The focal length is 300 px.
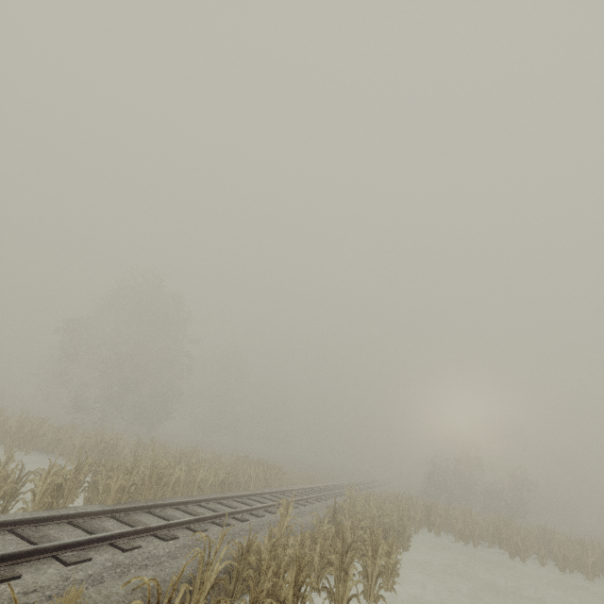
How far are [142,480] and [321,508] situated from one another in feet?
31.9

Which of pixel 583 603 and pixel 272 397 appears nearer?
pixel 583 603

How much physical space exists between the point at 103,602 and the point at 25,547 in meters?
1.74

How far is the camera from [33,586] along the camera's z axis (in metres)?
4.75

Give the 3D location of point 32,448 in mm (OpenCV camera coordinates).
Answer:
(-14972, 8155, 16781)

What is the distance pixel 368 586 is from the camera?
27.8 ft

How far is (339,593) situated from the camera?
23.0 feet

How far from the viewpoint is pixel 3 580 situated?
4633 millimetres

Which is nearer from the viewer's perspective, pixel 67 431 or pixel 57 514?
pixel 57 514

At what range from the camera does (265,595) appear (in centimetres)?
682

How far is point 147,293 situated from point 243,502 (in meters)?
30.8

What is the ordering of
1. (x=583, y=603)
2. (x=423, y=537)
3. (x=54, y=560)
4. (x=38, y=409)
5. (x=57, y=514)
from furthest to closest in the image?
(x=38, y=409)
(x=423, y=537)
(x=583, y=603)
(x=57, y=514)
(x=54, y=560)

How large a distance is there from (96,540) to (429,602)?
34.8 feet

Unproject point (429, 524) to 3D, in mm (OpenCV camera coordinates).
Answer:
(8264, 14362, 19516)

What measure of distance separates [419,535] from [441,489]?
835 inches

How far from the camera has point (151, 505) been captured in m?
9.34

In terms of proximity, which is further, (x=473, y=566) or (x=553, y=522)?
(x=553, y=522)

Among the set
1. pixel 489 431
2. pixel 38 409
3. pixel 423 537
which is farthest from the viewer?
pixel 489 431
